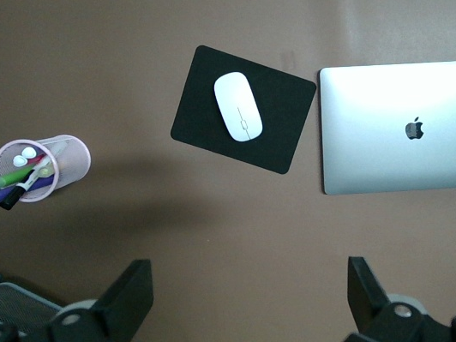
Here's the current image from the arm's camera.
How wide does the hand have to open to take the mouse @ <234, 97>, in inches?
About 2.2 in
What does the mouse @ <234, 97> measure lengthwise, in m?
About 0.111 m
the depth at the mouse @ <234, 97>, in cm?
About 52.5 cm
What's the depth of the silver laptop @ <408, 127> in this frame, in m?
About 0.547 m
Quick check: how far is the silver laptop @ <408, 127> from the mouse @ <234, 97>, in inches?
About 11.4 in
